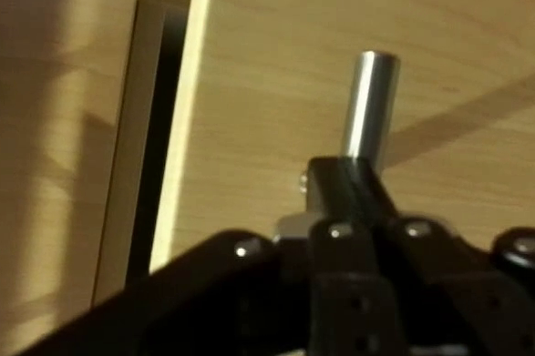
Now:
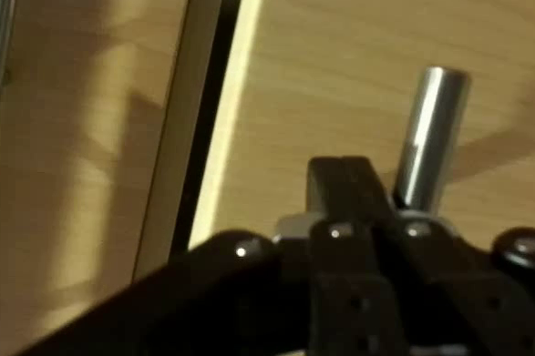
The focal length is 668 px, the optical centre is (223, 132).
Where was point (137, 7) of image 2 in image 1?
[86, 36]
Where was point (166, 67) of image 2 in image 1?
[116, 90]
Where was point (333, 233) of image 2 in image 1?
on the gripper
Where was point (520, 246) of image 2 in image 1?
on the gripper
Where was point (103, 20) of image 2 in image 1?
[56, 49]
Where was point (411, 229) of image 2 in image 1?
on the gripper
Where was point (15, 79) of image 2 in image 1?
out of view
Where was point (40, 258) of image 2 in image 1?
[7, 273]
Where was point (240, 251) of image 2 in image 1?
on the gripper
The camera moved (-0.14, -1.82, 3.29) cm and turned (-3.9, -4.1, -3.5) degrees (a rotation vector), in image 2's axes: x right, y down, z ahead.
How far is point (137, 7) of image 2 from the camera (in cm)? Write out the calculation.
In image 1: (86, 36)
Lens distortion: small
Without the rotation = (86, 36) rotated by (3.9, 4.1, 3.5) degrees = (141, -16)
Parallax in y = -16 - 7 = -23 px
Pixels from centre = -16 - 132 = -148 px
Depth = (focal length · move down - pixels from centre · move ahead) / parallax = (668 · (-1.82) - (-148) · 3.29) / (-23) = (-1215.76 - (-486.92)) / (-23) = -728.84 / (-23) = 31.7 cm
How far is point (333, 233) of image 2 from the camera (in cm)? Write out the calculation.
In image 1: it moves with the camera, so can't triangulate
Depth by eye ≈ 12.7 cm
